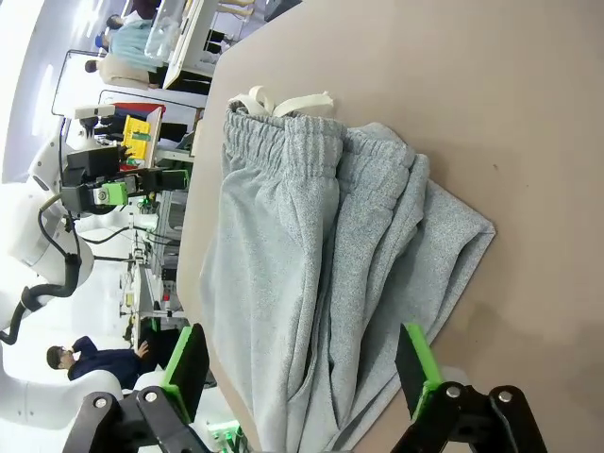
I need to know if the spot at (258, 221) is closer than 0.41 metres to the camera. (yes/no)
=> Yes
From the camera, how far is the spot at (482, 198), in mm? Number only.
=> 172
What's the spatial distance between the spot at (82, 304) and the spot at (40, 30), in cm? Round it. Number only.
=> 325
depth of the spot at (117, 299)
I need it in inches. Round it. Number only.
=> 91
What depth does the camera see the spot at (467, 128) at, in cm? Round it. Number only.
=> 18
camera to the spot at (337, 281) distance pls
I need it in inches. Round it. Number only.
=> 8
